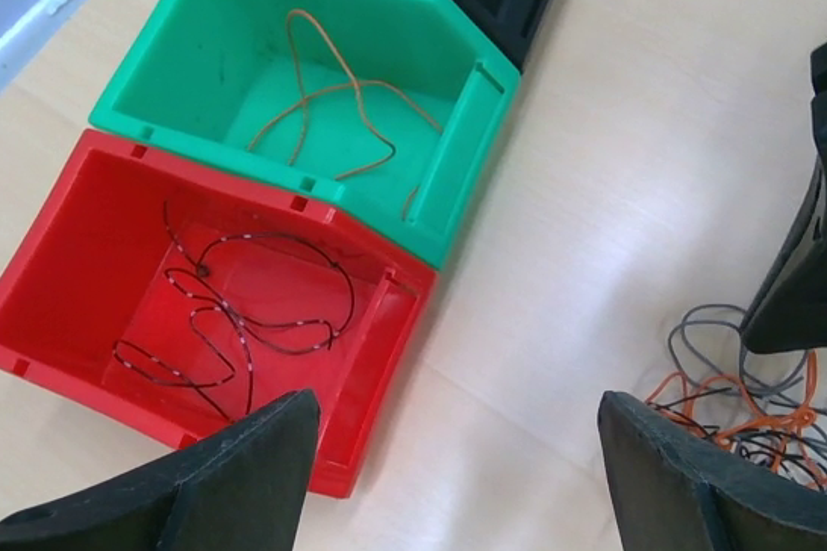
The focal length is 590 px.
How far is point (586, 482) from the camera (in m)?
0.292
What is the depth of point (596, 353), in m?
0.308
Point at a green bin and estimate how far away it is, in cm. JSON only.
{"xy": [208, 74], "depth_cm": 33.3}
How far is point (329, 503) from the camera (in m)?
0.304
